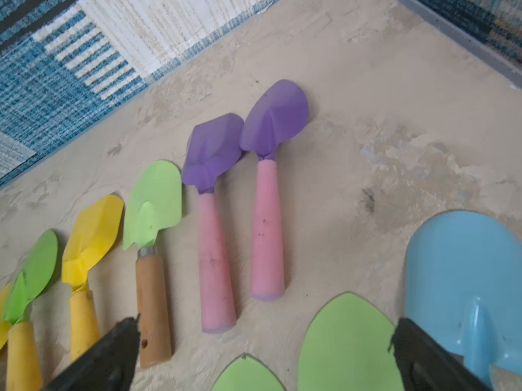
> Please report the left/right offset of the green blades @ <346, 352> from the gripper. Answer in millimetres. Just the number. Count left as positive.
-52
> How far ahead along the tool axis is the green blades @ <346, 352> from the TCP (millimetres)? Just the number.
48
